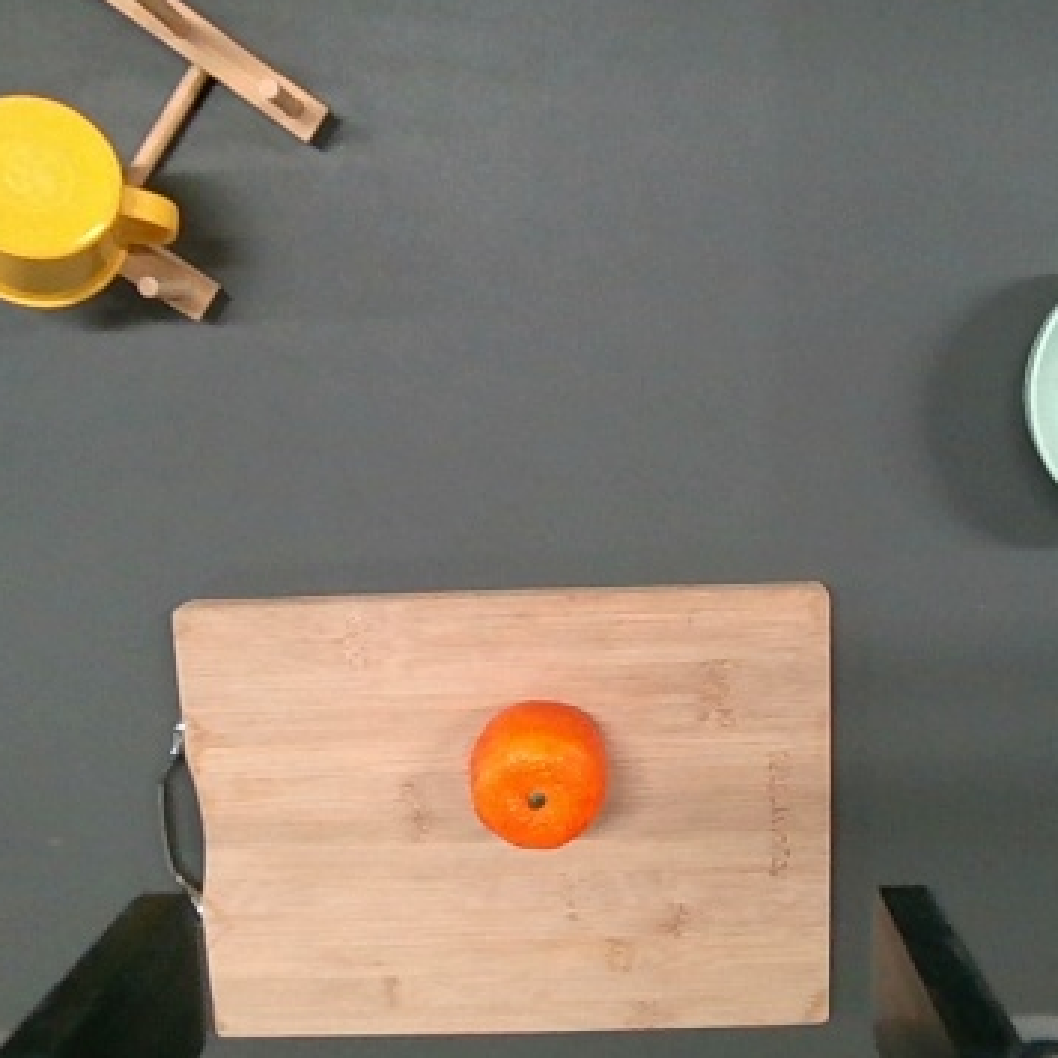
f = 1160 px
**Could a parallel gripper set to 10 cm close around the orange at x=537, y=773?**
Yes

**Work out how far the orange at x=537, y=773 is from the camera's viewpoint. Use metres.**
Approximately 0.533 m

